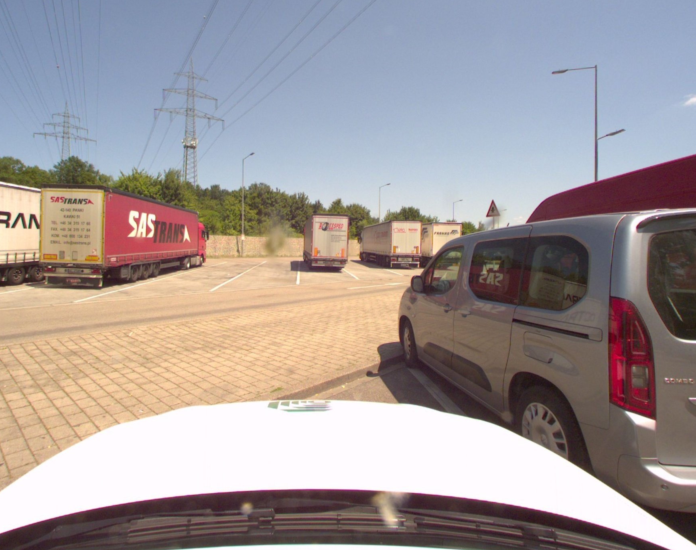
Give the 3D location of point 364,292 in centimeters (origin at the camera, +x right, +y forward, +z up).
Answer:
(50, 1475, -61)

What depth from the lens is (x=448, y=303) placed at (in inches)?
163

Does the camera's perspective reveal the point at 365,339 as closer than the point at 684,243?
No

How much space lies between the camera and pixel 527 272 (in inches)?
118

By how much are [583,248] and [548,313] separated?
18.3 inches

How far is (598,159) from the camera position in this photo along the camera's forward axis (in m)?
24.7

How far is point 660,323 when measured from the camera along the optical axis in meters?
2.32

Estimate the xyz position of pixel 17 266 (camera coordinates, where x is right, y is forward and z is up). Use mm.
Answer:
(-13478, 14095, 290)

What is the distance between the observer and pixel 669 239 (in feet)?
8.04

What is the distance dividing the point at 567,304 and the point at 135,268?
1822 cm

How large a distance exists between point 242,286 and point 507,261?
15.3 m

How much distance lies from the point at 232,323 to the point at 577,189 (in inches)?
245

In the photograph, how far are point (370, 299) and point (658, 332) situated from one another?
9382 mm

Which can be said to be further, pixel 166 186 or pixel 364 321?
pixel 166 186

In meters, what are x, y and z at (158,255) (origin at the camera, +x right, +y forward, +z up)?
(-10.14, 19.46, 0.99)

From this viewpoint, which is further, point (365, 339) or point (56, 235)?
point (56, 235)

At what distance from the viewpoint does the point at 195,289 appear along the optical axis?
15317 millimetres

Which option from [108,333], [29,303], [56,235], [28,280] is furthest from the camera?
[28,280]

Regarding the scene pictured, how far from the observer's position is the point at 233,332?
6.55 m

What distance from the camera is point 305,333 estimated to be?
684cm

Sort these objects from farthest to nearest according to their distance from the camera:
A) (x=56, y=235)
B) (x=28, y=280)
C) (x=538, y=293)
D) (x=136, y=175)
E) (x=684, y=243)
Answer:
(x=136, y=175) → (x=28, y=280) → (x=56, y=235) → (x=538, y=293) → (x=684, y=243)

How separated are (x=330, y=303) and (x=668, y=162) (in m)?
7.24

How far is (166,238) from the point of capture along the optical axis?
20.5 metres
